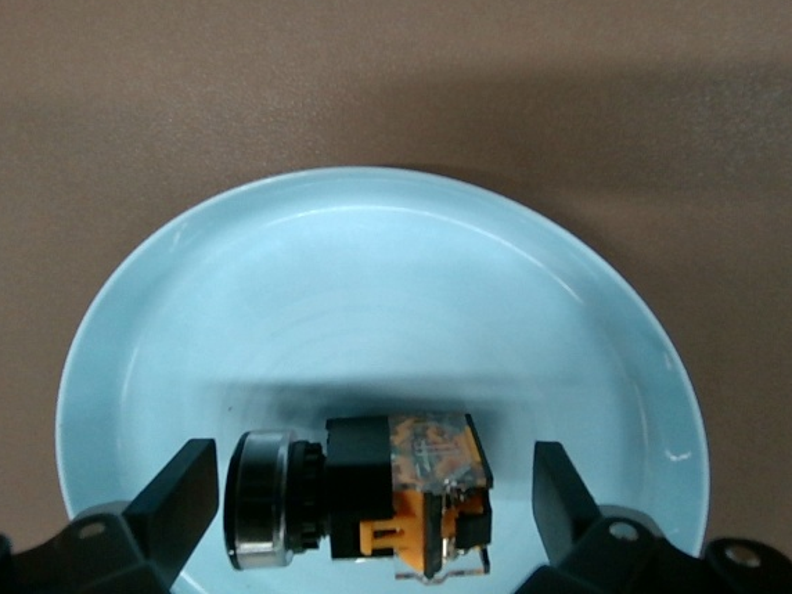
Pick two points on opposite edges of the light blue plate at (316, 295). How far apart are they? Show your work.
Real span ~ 16.7 cm
Edges: (89, 311), (703, 439)
Apparent span = sqrt((703 - 89)**2 + (439 - 311)**2) = 627 px
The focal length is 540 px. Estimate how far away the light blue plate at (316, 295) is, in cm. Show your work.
Distance from the camera = focal length * real span / apparent span = 540 * 16.7 / 627 = 14.4 cm
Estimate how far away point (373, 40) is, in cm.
14.0
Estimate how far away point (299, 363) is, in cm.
15.8
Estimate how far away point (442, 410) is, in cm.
15.9
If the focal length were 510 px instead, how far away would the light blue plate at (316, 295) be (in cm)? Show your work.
Distance from the camera = focal length * real span / apparent span = 510 * 16.7 / 627 = 13.6 cm
